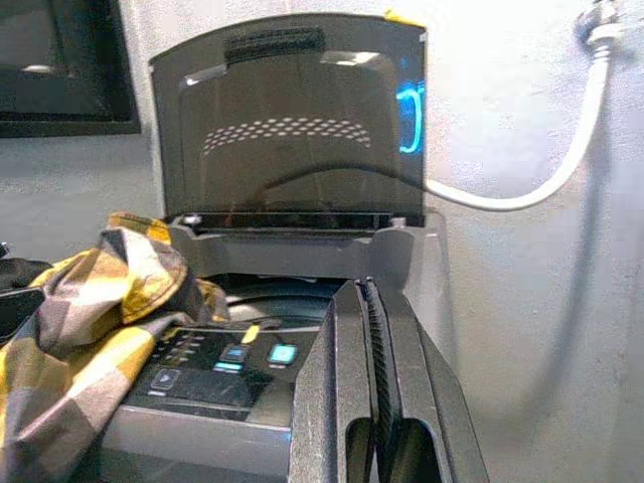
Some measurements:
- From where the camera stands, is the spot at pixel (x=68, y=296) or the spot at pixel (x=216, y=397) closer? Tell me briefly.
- The spot at pixel (x=216, y=397) is nearer the lens.
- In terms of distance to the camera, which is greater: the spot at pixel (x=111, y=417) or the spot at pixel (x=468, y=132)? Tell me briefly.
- The spot at pixel (x=468, y=132) is farther.
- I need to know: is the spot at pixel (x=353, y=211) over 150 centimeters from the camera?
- No.
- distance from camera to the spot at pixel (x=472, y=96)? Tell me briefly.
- Roughly 68.0 centimeters from the viewpoint.
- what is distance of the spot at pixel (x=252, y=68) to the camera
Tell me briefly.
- 60.4 centimeters or so.
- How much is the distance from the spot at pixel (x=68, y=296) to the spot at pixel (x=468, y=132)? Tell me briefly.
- That's roughly 62.7 centimeters.
